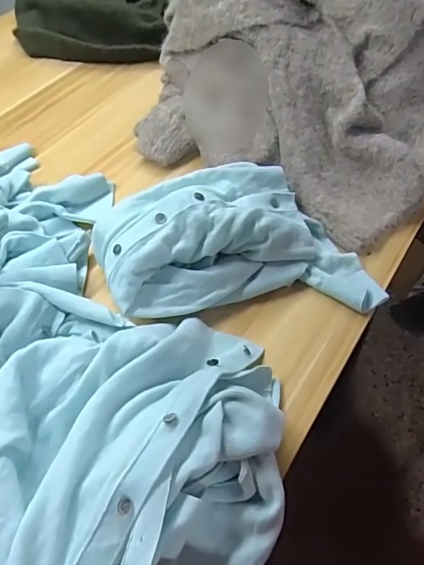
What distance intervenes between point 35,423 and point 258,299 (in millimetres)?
271

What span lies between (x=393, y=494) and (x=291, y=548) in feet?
0.83

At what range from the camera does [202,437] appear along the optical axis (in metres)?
0.39

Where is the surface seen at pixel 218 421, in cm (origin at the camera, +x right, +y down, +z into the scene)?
(0.5, 11.3, 39.5)

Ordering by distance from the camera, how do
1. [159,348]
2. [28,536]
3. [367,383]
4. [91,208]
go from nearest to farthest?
1. [28,536]
2. [159,348]
3. [91,208]
4. [367,383]

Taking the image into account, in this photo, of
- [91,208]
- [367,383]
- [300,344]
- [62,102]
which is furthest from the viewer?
[367,383]

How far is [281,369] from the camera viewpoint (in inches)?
19.71

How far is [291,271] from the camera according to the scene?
1.833 feet

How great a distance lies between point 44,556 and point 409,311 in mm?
1204

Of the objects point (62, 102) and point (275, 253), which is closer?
point (275, 253)

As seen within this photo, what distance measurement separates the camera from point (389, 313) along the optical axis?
1354 mm

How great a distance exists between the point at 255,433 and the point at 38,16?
3.139 ft

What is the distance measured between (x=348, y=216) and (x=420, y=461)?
2.554 feet

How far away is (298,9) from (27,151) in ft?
1.43

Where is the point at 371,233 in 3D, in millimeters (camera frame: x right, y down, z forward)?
(194, -60, 585)

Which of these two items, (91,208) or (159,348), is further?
(91,208)

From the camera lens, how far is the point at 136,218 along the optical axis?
1.743 feet

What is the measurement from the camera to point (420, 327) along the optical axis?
130.4 cm

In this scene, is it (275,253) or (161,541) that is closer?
(161,541)

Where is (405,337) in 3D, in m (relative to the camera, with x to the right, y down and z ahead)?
(0.518, 0.147, 1.287)

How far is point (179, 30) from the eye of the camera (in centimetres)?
71.6

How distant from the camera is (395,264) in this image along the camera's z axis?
578 millimetres

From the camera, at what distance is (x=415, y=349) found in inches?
49.98
